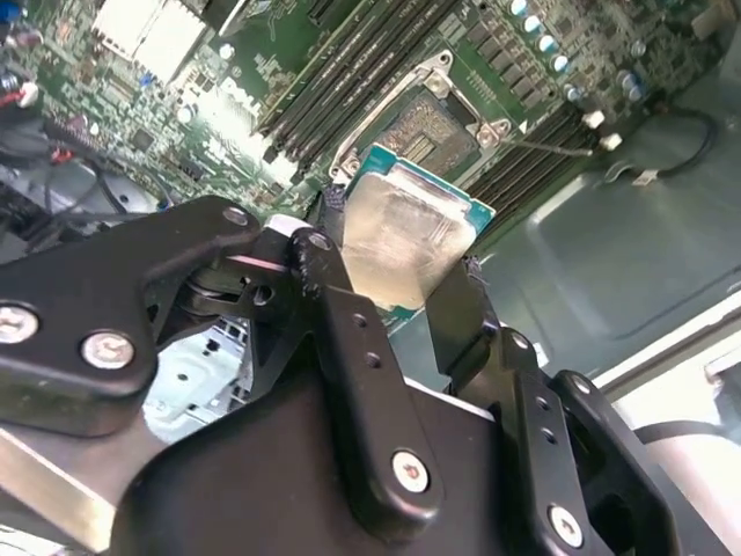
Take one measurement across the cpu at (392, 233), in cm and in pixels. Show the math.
Actual span ≈ 4.0 cm
Edge pixels: (345, 205), (451, 268)
Apparent span = √((451 - 345)² + (268 - 205)²) = 123 px
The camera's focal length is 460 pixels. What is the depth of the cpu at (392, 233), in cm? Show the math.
Depth = focal length × actual span / apparent span = 460 × 4.0 / 123 = 15.0 cm
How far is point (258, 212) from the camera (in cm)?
31.4
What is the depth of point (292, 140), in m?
0.284
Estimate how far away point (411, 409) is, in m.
0.072
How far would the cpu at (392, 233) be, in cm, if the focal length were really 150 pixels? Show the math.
Depth = focal length × actual span / apparent span = 150 × 4.0 / 123 = 4.9 cm
